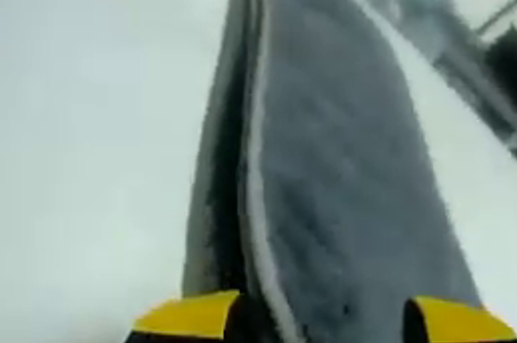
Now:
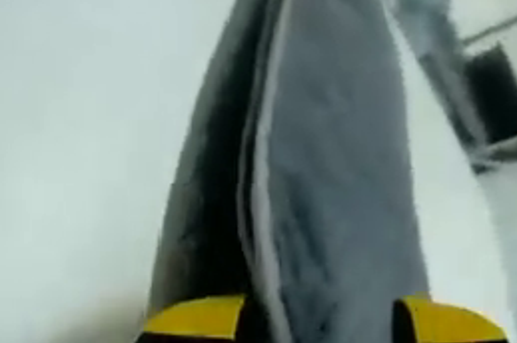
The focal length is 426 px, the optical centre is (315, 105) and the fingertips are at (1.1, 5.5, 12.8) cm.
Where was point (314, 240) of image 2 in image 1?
[323, 236]
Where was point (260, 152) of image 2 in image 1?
[252, 169]
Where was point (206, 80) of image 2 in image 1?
[207, 118]
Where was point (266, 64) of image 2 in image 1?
[252, 92]
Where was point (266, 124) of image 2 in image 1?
[256, 144]
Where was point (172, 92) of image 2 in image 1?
[178, 133]
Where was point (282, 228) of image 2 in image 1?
[280, 230]
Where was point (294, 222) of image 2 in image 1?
[297, 223]
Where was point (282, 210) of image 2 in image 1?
[280, 215]
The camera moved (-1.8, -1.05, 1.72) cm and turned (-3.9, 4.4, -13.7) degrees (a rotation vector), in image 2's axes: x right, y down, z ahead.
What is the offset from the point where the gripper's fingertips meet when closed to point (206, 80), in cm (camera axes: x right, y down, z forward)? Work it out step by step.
In image 1: (207, 118)
Lens distortion: small
Corrected for the turn = (207, 118) rotated by (3.9, -4.4, 13.7) degrees = (175, 59)
Shift in x = 175 − 206 = -31 px
Pixels from centre = 175 − 315 = -140 px
Depth = (focal length × move right − pixels from centre × move ahead) ÷ shift = (426 × (-1.8) − (-140) × 1.72) ÷ (-31) = (-766.8 − (-240.8)) ÷ (-31) = -526 ÷ (-31) = 17.0 cm
Right of the camera = (x − centre x) × depth ÷ focal length = (206 − 315) × 17.0 ÷ 426 = -4.3 cm
Down from the camera = (y − centre y) × depth ÷ focal length = (80 − 105) × 17.0 ÷ 426 = -1.0 cm
From the fingertips = (right, down, depth) − fingertips = (-4.3, -1.0, 17.0) − (1.1, 5.5, 12.8) = (-5.4, -6.5, 4.2) cm
Between the fingers? no
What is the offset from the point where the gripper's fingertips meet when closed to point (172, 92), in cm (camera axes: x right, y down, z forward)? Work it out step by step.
In image 1: (178, 133)
Lens distortion: small
Corrected for the turn = (178, 133) rotated by (3.9, -4.4, 13.7) degrees = (142, 66)
Shift in x = 142 − 172 = -30 px
Pixels from centre = 142 − 315 = -173 px
Depth = (focal length × move right − pixels from centre × move ahead) ÷ shift = (426 × (-1.8) − (-173) × 1.72) ÷ (-30) = (-766.8 − (-297.56)) ÷ (-30) = -469.24 ÷ (-30) = 15.6 cm
Right of the camera ≈ -5.4 cm
Down from the camera ≈ -0.5 cm
From the fingertips = (right, down, depth) − fingertips = (-5.4, -0.5, 15.6) − (1.1, 5.5, 12.8) = (-6.5, -6.0, 2.8) cm
Between the fingers? no
